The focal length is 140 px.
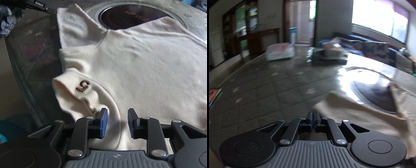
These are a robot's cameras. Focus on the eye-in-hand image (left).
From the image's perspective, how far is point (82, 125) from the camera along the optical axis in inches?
3.56

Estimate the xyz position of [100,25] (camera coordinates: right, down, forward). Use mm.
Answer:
(-9, -144, 330)

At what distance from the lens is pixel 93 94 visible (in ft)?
0.619

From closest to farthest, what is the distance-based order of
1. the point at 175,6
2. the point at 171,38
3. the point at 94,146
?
the point at 94,146
the point at 171,38
the point at 175,6

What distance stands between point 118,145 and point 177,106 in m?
0.099

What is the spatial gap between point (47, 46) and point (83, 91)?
0.157 metres

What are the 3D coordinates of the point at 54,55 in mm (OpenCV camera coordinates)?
(-97, -55, 260)

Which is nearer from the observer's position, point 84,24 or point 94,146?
point 94,146

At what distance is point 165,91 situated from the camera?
0.642 ft

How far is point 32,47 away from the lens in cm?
28.3

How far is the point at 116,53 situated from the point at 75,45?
8.4cm

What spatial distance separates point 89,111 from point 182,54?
0.214m

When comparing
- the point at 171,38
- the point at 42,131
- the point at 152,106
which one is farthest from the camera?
the point at 171,38

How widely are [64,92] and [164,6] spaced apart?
466 millimetres

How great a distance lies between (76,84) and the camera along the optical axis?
7.69 inches

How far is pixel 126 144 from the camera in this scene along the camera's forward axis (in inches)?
5.88

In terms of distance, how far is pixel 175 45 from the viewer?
269mm

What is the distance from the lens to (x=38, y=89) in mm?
209

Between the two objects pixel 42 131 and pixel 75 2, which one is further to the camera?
pixel 75 2

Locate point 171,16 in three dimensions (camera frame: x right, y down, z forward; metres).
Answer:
(0.213, -0.214, 0.373)

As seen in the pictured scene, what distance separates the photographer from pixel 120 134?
0.520 ft

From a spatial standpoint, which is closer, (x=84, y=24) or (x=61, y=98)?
(x=61, y=98)

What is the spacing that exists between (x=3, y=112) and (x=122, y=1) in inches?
45.15
